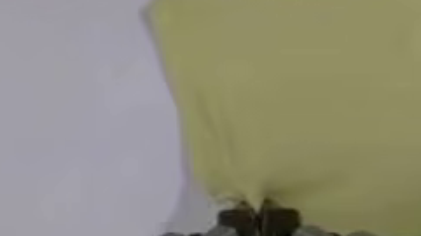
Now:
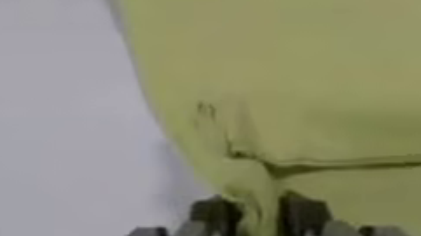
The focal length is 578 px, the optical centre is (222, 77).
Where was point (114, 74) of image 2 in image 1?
[146, 64]
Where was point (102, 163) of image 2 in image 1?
[138, 116]
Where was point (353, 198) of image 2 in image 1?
[288, 125]
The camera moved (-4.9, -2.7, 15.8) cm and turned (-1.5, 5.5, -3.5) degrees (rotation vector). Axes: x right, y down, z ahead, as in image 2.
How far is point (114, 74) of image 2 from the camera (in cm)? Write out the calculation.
Match in image 1: (146, 64)
Lens distortion: small
Without the rotation = (146, 64) rotated by (1.5, -5.5, 3.5) degrees = (90, 42)
Parallax in y = 42 - 74 = -32 px
Pixels from centre = 42 - 77 = -35 px
Depth = (focal length * move down - pixels from centre * move ahead) / parallax = (578 * (-2.7) - (-35) * 15.8) / (-32) = (-1560.6 - (-553)) / (-32) = -1007.6 / (-32) = 31.5 cm
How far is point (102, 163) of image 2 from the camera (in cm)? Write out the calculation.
Match in image 1: (138, 116)
Lens distortion: small
Without the rotation = (138, 116) rotated by (1.5, -5.5, 3.5) degrees = (79, 94)
Parallax in y = 94 - 163 = -69 px
Pixels from centre = 94 - 77 = 17 px
Depth = (focal length * move down - pixels from centre * move ahead) / parallax = (578 * (-2.7) - 17 * 15.8) / (-69) = (-1560.6 - 268.6) / (-69) = -1829.2 / (-69) = 26.5 cm
